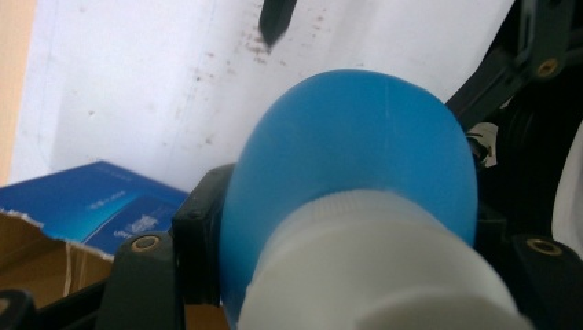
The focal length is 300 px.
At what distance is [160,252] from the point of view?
0.078 meters

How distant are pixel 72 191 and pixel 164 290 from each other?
0.304m

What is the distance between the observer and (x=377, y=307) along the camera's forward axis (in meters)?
0.046

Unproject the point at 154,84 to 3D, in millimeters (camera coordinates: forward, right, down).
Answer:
(364, -168, -99)

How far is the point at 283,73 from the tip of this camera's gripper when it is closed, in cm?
26.4

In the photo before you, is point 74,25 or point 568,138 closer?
point 74,25

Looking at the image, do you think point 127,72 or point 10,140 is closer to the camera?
point 127,72

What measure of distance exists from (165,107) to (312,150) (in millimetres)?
340

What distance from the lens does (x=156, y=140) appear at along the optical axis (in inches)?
15.02

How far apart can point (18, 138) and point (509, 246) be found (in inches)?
20.88

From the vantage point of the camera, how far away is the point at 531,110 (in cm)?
52.9

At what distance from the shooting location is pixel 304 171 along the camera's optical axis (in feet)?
0.256

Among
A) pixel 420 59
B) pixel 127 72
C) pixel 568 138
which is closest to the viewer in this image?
pixel 420 59

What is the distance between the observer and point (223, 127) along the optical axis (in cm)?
37.1

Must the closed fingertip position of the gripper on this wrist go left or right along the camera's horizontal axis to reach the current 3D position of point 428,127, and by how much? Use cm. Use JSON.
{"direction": "right", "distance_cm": 2.8}

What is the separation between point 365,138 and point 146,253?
64 millimetres

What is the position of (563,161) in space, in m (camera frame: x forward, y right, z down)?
(0.463, 0.424, -0.006)

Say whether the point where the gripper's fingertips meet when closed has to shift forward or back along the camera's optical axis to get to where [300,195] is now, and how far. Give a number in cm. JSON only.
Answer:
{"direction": "back", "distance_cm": 3.7}

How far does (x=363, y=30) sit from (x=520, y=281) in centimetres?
31.9

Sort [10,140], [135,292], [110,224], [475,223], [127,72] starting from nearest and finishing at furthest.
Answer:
[135,292], [475,223], [110,224], [127,72], [10,140]

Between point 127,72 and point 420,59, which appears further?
point 127,72

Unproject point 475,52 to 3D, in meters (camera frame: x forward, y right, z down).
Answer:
(0.330, 0.204, -0.125)

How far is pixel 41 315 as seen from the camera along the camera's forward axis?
0.068 meters

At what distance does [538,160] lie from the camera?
507 millimetres

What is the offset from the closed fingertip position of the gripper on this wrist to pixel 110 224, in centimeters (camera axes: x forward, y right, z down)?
(16.0, -17.7, 4.7)

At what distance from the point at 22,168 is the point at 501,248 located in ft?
1.755

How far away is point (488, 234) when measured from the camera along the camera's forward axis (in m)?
0.086
